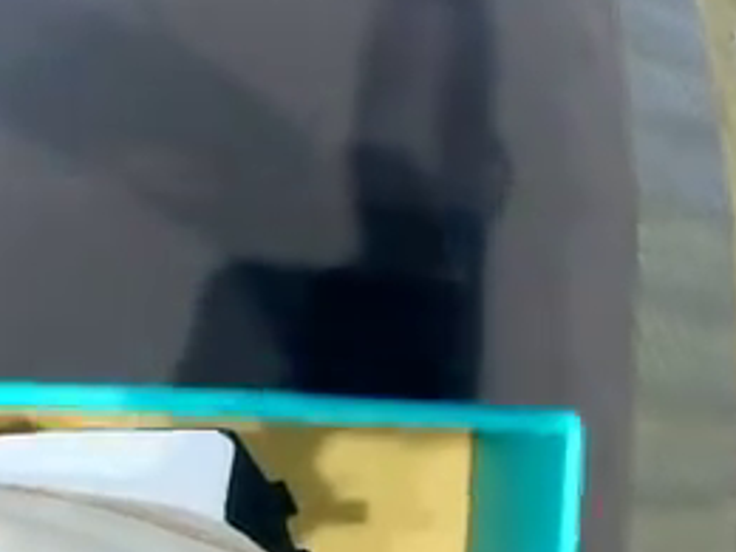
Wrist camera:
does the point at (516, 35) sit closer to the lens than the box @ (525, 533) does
no
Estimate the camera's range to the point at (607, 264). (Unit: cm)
roughly 43.4cm
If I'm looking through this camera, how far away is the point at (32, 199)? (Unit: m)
roughly 0.387m
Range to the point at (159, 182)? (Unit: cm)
roughly 40.1cm
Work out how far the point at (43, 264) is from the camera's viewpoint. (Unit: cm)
roughly 37.7cm
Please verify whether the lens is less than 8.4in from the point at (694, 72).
no
